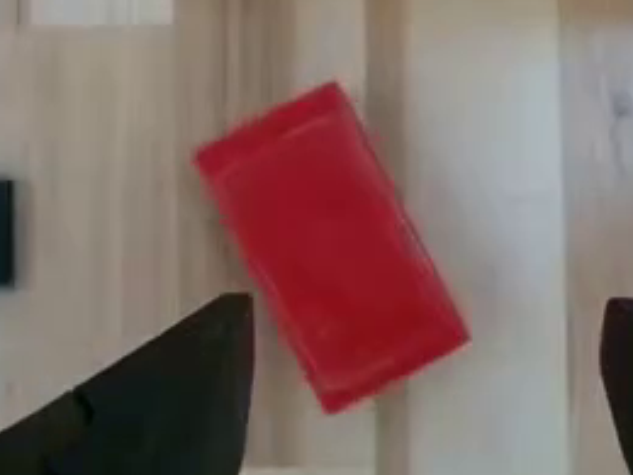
For this image, determine the depth of pixel x=271, y=456. Roughly is fine.
0.19 meters
Estimate the real-world distance between pixel x=315, y=439 and the red block at x=332, y=247. Roughly is fine.
0.05 meters
What is the distance between the camera and pixel x=346, y=42? Roughly is fine.
0.18 meters
Camera-to-red block at x=332, y=247 range? Roughly is fine.
0.16 meters
How far away does pixel x=315, y=439 sit from the point where this was shot? Roughly is fine.
0.19 meters
What's the z-distance of pixel x=517, y=20 from the camera? Roughly is fine.
0.18 meters
What's the spatial distance between pixel x=432, y=93 and pixel x=346, y=42? Roughly is fine.
0.02 meters
